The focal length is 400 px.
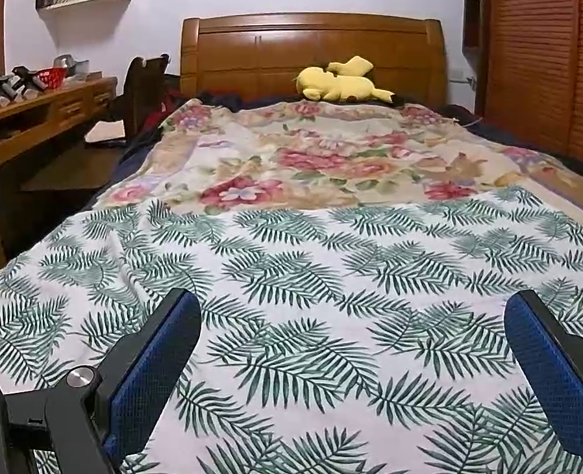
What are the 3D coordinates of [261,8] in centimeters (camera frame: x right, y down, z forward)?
(-18.4, -115.6, 184.8)

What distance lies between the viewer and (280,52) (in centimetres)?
191.9

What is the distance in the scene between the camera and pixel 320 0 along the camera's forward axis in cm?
181.9

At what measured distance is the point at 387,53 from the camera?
191.4cm

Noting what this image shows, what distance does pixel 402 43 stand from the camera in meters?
1.890

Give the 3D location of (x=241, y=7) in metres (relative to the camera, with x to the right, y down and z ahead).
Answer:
(-0.291, -1.160, 1.847)

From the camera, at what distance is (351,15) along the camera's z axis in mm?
1846

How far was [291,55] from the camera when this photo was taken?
1.921 m

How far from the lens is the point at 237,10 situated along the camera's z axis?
6.081ft

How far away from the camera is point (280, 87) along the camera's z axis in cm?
196.6

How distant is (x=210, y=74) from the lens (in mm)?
1950
